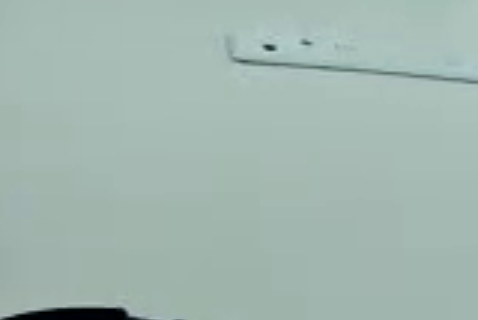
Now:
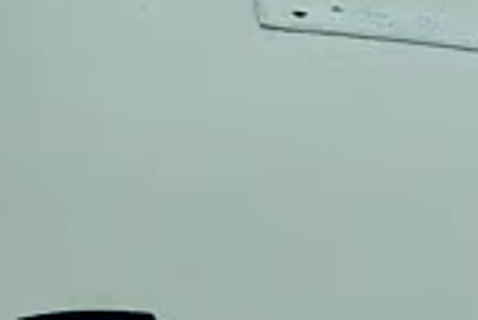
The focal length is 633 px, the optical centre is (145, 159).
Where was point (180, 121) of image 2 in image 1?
[158, 149]
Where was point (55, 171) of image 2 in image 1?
[38, 197]
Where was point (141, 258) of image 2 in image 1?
[122, 277]
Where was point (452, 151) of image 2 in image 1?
[421, 172]
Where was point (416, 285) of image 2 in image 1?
[387, 298]
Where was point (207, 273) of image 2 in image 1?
[185, 290]
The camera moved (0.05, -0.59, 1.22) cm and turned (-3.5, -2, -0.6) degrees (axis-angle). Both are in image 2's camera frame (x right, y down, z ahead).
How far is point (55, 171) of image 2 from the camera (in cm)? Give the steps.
Match in image 1: (38, 197)
Lens distortion: small
Corrected for the turn = (38, 197) rotated by (3.5, 2, 0.6) degrees = (61, 157)
Disparity in y = 157 - 171 = -14 px
Pixels from centre = 157 - 159 = -2 px
Depth = (focal length * move down - pixels from centre * move ahead) / disparity = (633 * (-0.59) - (-2) * 1.22) / (-14) = (-373.47 - (-2.44)) / (-14) = -371.03 / (-14) = 26.5 cm
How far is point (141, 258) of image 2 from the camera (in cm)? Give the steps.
Match in image 1: (122, 277)
Lens distortion: small
Corrected for the turn = (122, 277) rotated by (3.5, 2, 0.6) degrees = (143, 237)
Disparity in y = 237 - 258 = -21 px
Pixels from centre = 237 - 159 = 78 px
Depth = (focal length * move down - pixels from centre * move ahead) / disparity = (633 * (-0.59) - 78 * 1.22) / (-21) = (-373.47 - 95.16) / (-21) = -468.63 / (-21) = 22.3 cm
